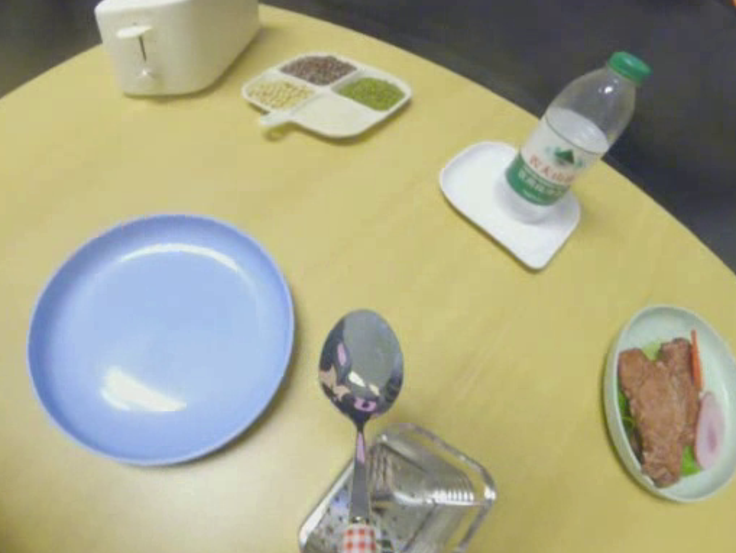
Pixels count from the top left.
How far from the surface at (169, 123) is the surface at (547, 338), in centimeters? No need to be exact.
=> 46cm
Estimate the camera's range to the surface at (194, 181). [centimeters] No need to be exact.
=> 43cm
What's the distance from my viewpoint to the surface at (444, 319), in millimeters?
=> 388mm
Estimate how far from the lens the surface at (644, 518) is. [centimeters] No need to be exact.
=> 31cm
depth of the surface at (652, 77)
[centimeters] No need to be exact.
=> 48cm
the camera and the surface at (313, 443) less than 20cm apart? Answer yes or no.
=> no
